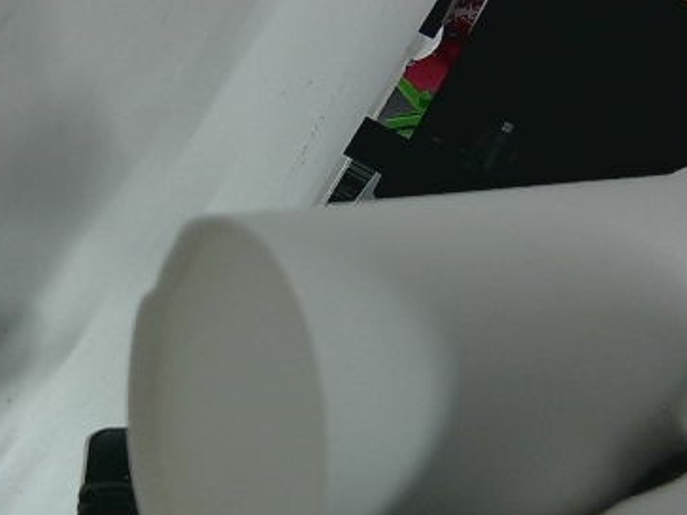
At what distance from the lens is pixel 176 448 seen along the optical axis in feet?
0.359

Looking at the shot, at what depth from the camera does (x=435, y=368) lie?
0.101 metres

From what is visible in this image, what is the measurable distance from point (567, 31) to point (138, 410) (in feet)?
2.530

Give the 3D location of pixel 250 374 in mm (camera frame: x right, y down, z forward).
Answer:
(-11, 14, 101)

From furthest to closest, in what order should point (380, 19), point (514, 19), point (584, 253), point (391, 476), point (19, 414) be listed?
point (514, 19) > point (380, 19) > point (19, 414) > point (584, 253) > point (391, 476)

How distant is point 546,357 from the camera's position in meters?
0.106

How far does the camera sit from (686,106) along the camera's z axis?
798 millimetres

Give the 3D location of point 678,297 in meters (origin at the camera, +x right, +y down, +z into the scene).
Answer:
(0.042, 0.005, 0.116)

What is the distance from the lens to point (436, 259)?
0.111 m

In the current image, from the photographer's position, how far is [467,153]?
79.3 cm

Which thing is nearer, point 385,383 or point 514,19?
point 385,383

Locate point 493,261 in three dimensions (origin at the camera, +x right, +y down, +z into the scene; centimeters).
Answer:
(1.9, 0.1, 11.2)

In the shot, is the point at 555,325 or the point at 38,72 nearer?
the point at 555,325

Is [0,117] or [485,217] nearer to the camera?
[485,217]

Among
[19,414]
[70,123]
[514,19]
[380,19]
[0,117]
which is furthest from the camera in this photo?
[514,19]

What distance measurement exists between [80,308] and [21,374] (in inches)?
0.99

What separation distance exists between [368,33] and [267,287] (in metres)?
0.357

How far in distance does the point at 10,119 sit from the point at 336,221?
0.072m

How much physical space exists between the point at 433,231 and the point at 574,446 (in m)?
0.032

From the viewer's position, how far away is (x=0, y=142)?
15.1 cm

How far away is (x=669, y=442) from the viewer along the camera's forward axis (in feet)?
0.364

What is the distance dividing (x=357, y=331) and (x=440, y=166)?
614mm

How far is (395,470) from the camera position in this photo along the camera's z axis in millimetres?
95
